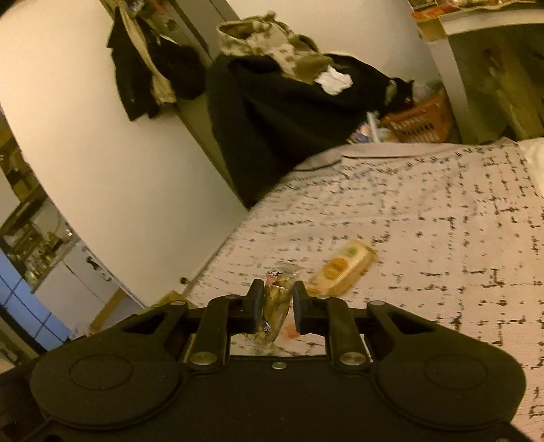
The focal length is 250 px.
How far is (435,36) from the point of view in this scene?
0.245m

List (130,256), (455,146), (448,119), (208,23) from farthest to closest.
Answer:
(130,256) → (208,23) → (448,119) → (455,146)

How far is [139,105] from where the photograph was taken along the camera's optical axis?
3.453 feet

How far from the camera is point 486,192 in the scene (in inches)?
9.37

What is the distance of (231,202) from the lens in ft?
5.375

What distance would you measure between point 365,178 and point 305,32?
0.662 m

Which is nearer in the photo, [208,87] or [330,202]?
[330,202]

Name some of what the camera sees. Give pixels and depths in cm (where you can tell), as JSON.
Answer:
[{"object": "yellow-orange snack pack", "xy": [342, 272], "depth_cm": 28.3}, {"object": "clear-wrapped snack packet", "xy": [274, 311]}]

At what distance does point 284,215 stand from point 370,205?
17.7 centimetres

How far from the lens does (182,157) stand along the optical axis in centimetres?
140.8

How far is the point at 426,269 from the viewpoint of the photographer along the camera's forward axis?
236mm

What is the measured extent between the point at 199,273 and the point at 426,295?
1387mm

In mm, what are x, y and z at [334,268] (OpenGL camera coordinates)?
(66, -52, -294)

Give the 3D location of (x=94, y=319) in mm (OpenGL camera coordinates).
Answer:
(-1773, -912, -1828)

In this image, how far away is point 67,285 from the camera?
1.682 m

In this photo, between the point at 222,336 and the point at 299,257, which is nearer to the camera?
the point at 222,336

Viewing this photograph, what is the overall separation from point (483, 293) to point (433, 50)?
36.2cm

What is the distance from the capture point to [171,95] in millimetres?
1085
